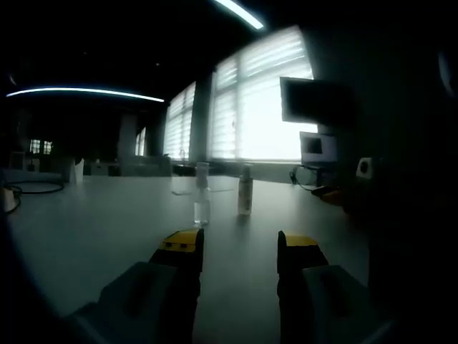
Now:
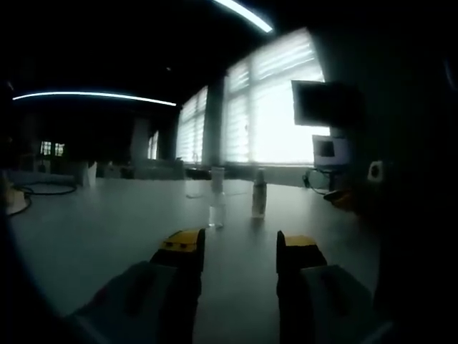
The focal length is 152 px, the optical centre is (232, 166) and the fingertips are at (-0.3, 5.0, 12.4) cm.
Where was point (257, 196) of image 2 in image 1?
[243, 192]
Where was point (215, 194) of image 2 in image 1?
[200, 190]
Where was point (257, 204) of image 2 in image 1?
[243, 200]
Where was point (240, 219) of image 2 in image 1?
[226, 216]
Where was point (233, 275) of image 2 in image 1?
[220, 273]
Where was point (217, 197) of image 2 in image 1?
[202, 193]
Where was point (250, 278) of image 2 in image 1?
[237, 276]
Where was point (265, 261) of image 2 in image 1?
[253, 258]
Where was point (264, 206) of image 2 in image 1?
[250, 202]
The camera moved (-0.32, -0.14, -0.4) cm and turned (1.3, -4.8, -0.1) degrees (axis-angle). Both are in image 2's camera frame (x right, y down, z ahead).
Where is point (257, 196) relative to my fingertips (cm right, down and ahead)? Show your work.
Match in image 1: (243, 192)
Lens distortion: small
Without the rotation = (243, 192) rotated by (-1.3, 4.8, 0.1) degrees = (256, 196)
Shift in x = 256 - 257 = -1 px, too small to triangulate
Depth by eye ≈ 34.7 cm
Right of the camera ≈ 5.7 cm
Down from the camera ≈ 7.1 cm
Offset = (right, down, depth) - fingertips = (5.7, 7.1, 34.7) - (-0.3, 5.0, 12.4) = (6.0, 2.1, 22.3) cm
Between the fingers? no
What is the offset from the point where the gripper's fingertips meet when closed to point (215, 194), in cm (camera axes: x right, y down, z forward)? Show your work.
Match in image 1: (200, 190)
Lens distortion: small
Without the rotation = (200, 190) rotated by (-1.3, 4.8, 0.1) degrees = (213, 193)
Shift in x = 213 - 215 = -2 px, too small to triangulate
Depth by eye ≈ 30.1 cm
Right of the camera = (x - centre x) · depth / focal length = (215 - 232) · 30.1 / 152 = -3.4 cm
Down from the camera = (y - centre y) · depth / focal length = (194 - 166) · 30.1 / 152 = 5.5 cm
Offset = (right, down, depth) - fingertips = (-3.4, 5.5, 30.1) - (-0.3, 5.0, 12.4) = (-3.1, 0.5, 17.7) cm
Between the fingers? no
